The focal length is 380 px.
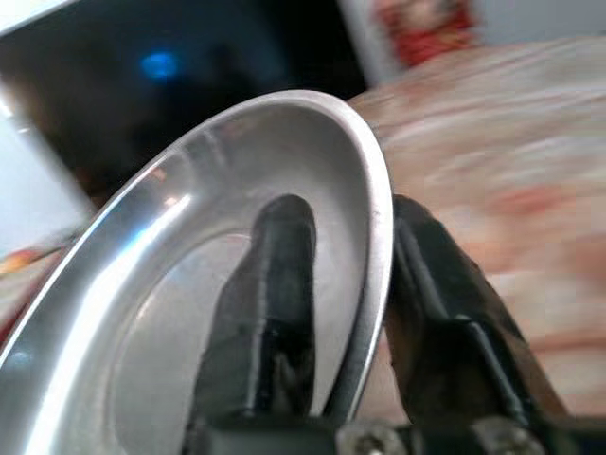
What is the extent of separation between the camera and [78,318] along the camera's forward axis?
19.5 centimetres

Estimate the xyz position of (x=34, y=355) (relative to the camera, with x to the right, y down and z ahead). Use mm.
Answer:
(-127, 63, 181)

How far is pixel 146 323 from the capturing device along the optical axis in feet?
0.601

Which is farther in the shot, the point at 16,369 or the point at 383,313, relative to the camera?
the point at 16,369

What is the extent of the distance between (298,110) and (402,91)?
2.249 ft

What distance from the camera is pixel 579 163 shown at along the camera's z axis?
289mm

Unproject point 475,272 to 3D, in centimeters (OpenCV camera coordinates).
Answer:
(3.1, 0.9, 6.8)

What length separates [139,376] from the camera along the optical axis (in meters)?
0.163

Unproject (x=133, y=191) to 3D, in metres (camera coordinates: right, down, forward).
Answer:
(-0.091, -0.018, 0.206)

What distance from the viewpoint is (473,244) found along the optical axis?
0.258 m

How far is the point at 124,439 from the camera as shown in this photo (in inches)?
5.71

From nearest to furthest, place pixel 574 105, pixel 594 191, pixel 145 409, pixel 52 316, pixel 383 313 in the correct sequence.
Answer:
pixel 383 313
pixel 145 409
pixel 52 316
pixel 594 191
pixel 574 105

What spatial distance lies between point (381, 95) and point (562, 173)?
1.889 feet

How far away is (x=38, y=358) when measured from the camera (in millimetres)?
181

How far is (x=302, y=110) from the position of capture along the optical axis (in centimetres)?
13.8

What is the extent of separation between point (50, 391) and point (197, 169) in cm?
12.4

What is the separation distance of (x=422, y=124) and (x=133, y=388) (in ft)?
1.609

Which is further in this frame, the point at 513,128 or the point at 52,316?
the point at 513,128

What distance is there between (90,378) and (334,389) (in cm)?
16.1

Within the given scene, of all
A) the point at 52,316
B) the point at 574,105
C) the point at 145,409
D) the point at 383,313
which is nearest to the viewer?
the point at 383,313

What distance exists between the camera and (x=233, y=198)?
0.186m

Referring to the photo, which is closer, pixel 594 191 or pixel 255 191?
pixel 255 191

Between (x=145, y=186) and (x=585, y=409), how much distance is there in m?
0.219
